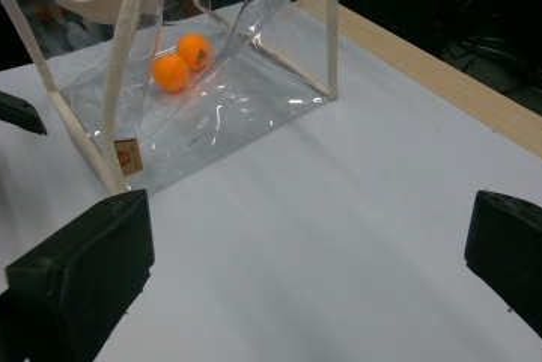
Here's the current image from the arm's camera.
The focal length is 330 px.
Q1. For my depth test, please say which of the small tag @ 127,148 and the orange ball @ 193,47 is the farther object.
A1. The orange ball

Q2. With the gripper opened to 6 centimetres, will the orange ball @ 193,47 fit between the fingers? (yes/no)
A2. Yes

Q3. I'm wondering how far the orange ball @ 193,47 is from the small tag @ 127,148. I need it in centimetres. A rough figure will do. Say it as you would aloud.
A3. Eighteen centimetres

